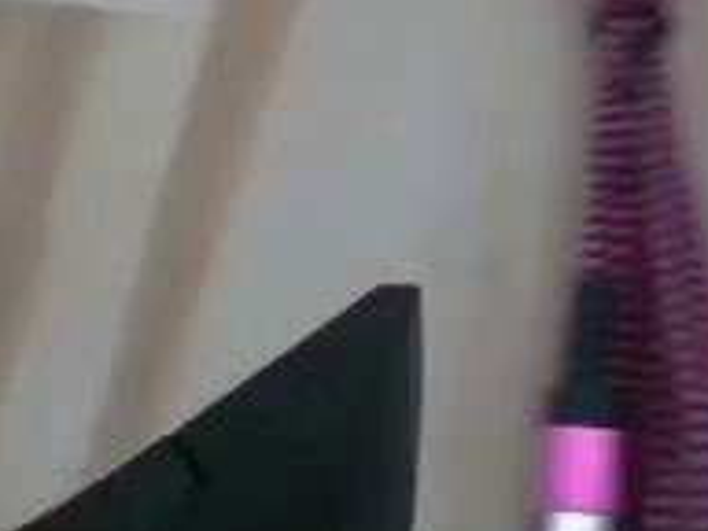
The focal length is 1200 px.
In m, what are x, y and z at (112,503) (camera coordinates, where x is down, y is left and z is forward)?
(0.013, 0.013, 0.071)

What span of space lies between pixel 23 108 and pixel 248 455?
0.143 metres

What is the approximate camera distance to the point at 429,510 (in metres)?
0.172

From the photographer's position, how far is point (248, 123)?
0.197 meters

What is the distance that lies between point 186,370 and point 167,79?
0.160ft

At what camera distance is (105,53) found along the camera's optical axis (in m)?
0.206

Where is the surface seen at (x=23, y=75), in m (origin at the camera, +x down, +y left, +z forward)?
(-0.032, 0.054, 0.208)

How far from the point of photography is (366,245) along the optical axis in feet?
0.614

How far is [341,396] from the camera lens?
0.279ft

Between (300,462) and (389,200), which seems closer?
(300,462)

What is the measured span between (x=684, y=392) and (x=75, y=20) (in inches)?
4.76

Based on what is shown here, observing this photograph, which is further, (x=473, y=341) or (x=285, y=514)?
(x=473, y=341)

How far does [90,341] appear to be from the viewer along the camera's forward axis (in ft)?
0.627

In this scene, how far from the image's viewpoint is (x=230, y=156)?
0.195 m

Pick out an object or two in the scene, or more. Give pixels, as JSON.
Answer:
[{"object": "pink braided USB cable", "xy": [632, 204]}]

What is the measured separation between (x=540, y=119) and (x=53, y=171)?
0.078 m

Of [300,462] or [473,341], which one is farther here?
[473,341]

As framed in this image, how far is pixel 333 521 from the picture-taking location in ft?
0.258
